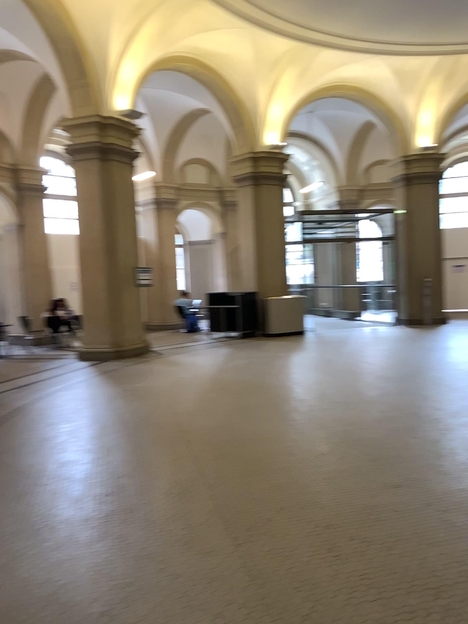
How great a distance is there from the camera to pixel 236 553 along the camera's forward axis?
2689 millimetres

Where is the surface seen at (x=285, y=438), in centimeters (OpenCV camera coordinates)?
(44, 113, 454)

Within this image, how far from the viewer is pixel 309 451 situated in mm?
4207

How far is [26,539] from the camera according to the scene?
2.95m

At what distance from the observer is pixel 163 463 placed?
4.08 m

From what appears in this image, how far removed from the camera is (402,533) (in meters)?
2.83

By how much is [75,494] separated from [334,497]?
1.74 meters

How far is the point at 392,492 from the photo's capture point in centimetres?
336

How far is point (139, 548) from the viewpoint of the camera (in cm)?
279

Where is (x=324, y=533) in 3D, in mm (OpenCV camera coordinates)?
(491, 1230, 2852)

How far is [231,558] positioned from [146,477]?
1310mm

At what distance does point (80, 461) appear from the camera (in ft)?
13.8

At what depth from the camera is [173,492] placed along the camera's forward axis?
3508 millimetres

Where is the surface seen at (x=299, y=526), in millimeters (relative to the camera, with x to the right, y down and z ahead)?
(368, 1227, 2941)
